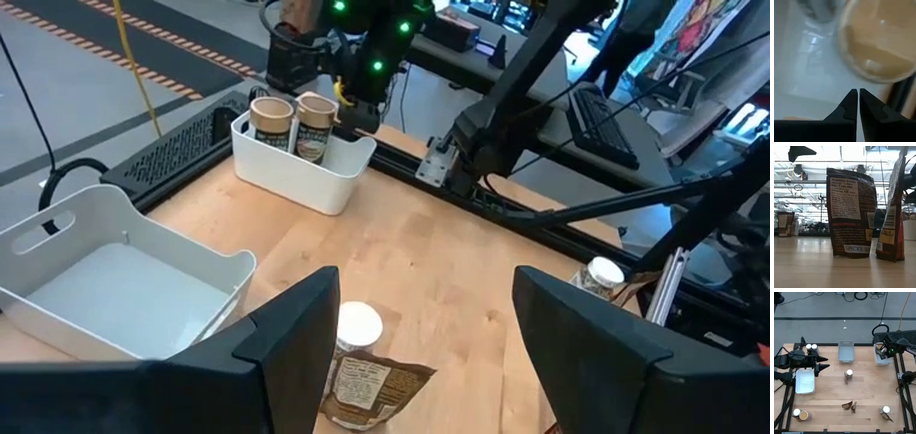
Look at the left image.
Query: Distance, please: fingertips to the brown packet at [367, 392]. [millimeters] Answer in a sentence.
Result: The Euclidean distance from the gripper fingertips to the brown packet at [367, 392] is 261 mm.
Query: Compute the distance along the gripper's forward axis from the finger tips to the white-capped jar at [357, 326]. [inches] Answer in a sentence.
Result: The remaining forward travel before the fingers are even with the white-capped jar at [357, 326] is 7.4 in.
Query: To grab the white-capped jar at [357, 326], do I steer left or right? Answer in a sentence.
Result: Horizontally, the white-capped jar at [357, 326] is offset from the gripper to the left.
